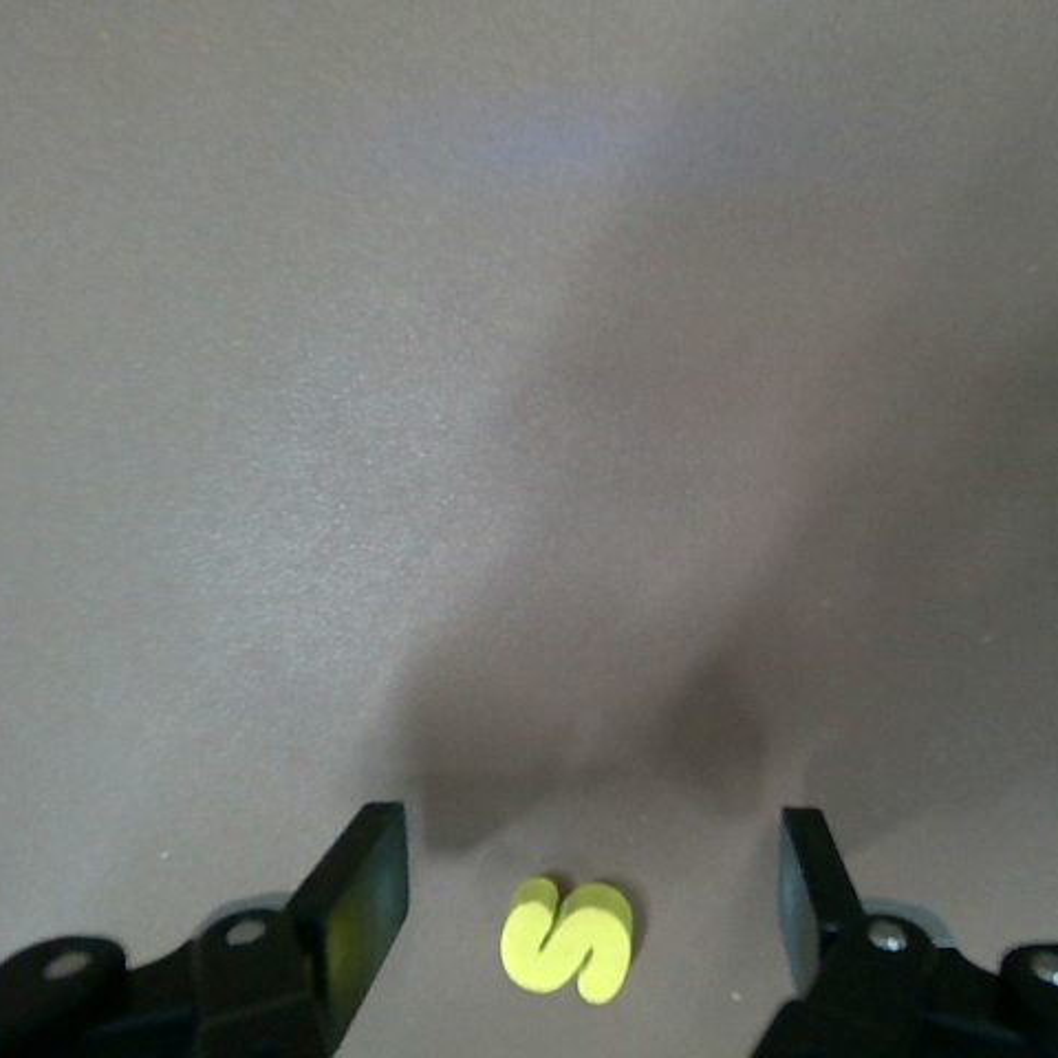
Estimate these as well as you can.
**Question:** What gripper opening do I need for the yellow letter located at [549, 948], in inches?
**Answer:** about 0.9in

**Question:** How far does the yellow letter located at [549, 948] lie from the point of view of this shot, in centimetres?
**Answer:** about 15.7cm

